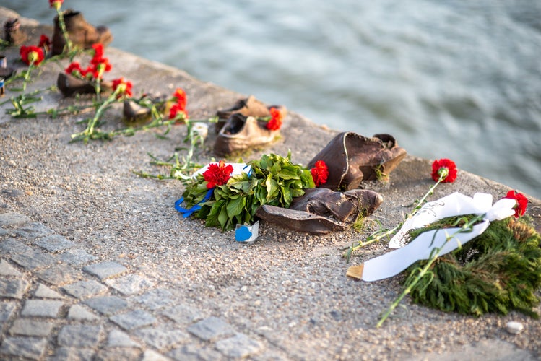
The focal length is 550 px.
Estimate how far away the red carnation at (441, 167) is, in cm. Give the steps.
Edges: (431, 170), (457, 170)
True size across the view ≈ 18.8 cm
Apparent size = 457 − 431 = 26 px
Depth = focal length × true size ÷ apparent size = 550 × 18.8 ÷ 26 = 397.7 cm
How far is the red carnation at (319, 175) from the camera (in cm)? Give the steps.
Edges: (319, 160), (319, 186)
True size across the view ≈ 17.2 cm
Apparent size = 186 − 160 = 26 px
Depth = focal length × true size ÷ apparent size = 550 × 17.2 ÷ 26 = 363.8 cm
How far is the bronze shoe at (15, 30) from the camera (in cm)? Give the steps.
Edges: (15, 18), (15, 45)
True size across the view ≈ 29.9 cm
Apparent size = 45 − 18 = 27 px
Depth = focal length × true size ÷ apparent size = 550 × 29.9 ÷ 27 = 609.1 cm
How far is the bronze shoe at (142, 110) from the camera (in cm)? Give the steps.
Edges: (122, 110), (167, 105)
True size across the view ≈ 39.5 cm
Apparent size = √((167 − 122)² + (110 − 105)²) = 45 px
Depth = focal length × true size ÷ apparent size = 550 × 39.5 ÷ 45 = 482.8 cm
